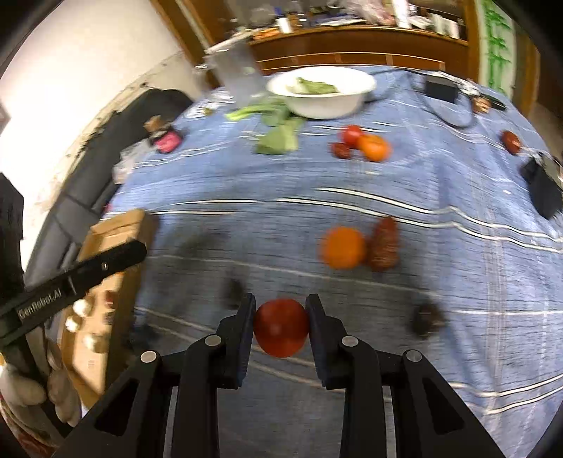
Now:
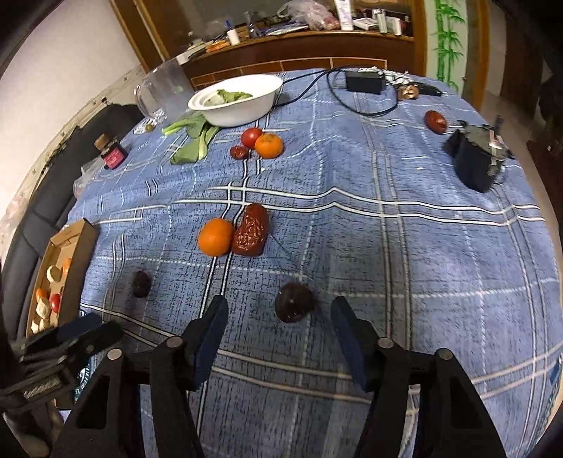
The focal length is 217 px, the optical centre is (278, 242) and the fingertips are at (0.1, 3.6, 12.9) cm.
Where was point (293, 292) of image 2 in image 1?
[436, 313]
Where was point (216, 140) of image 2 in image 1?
[304, 132]
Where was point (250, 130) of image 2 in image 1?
[350, 127]
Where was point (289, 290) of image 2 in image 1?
[432, 310]
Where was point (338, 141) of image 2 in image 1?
[448, 156]
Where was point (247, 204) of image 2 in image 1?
[365, 211]
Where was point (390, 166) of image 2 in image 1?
[484, 187]
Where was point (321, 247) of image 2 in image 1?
[444, 266]
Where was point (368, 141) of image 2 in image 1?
[465, 157]
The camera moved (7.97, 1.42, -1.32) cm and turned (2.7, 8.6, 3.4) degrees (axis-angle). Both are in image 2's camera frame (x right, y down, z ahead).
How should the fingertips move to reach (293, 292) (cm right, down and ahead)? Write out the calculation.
In image 1: (436, 313)
Lens distortion: too large to triangulate
Estimated depth ≈ 13.6 cm
Right of the camera = (x − centre x) × depth ÷ focal length = (293 − 278) × 13.6 ÷ 217 = 0.9 cm
Down from the camera = (y − centre y) × depth ÷ focal length = (292 − 242) × 13.6 ÷ 217 = 3.1 cm
Offset = (right, down, depth) − fingertips = (0.9, 3.1, 13.6) − (0.1, 3.6, 12.9) = (0.8, -0.5, 0.7) cm
Is that point where the fingertips would close? maybe
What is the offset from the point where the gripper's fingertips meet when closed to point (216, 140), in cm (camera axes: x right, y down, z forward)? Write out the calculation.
In image 1: (304, 132)
Lens distortion: too large to triangulate
Estimated depth ≈ 29.2 cm
Right of the camera ≈ -9.2 cm
Down from the camera ≈ -15.4 cm
Offset = (right, down, depth) − fingertips = (-9.2, -15.4, 29.2) − (0.1, 3.6, 12.9) = (-9.3, -19.0, 16.3) cm
Is that point where the fingertips would close? no
